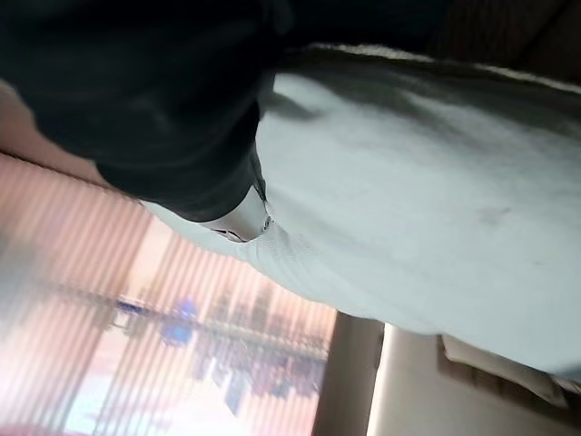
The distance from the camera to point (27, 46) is 9 centimeters.
